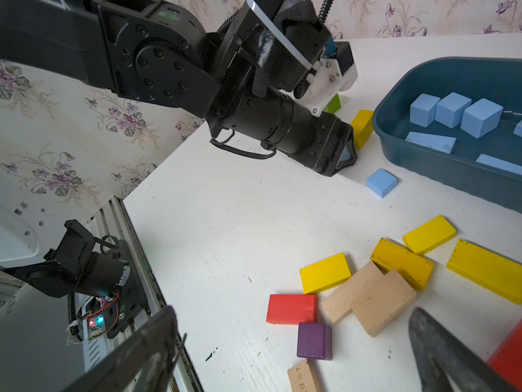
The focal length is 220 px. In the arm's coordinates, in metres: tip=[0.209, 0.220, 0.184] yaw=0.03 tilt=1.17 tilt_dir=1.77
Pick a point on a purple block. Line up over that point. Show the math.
Purple block: pixel (313, 342)
Spot straight below the gripper: (359, 357)
Error right in the image ≈ -0.042 m
Error up in the image ≈ 0.010 m
Image right, in the arm's axes = (cos(yaw), sin(yaw)) = (cos(0.03), sin(0.03)) = (1.000, 0.030)
Image up, in the arm's axes = (-sin(yaw), cos(yaw)) = (-0.030, 1.000)
Move = error right × image right + error up × image up = -0.042 × (1.000, 0.030) + 0.010 × (-0.030, 1.000) = (-0.042, 0.009) m
Target = tip + move = (0.209, 0.220) + (-0.042, 0.009) = (0.167, 0.229) m
Length of the move = √((-0.042)² + 0.009²) = 0.043 m
Lined up to begin with (within 0.02 m)? 0.043 ≥ 0.02, so no
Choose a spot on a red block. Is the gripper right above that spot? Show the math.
Red block: pixel (291, 308)
Spot straight below the gripper: (359, 357)
Error right in the image ≈ -0.070 m
Error up in the image ≈ 0.045 m
Image right, in the arm's axes = (cos(yaw), sin(yaw)) = (cos(0.03), sin(0.03)) = (1.000, 0.030)
Image up, in the arm's axes = (-sin(yaw), cos(yaw)) = (-0.030, 1.000)
Move = error right × image right + error up × image up = -0.070 × (1.000, 0.030) + 0.045 × (-0.030, 1.000) = (-0.071, 0.043) m
Target = tip + move = (0.209, 0.220) + (-0.071, 0.043) = (0.138, 0.263) m
Length of the move = √((-0.071)² + 0.043²) = 0.083 m
Lined up (within 0.02 m)? 0.083 ≥ 0.02, so no
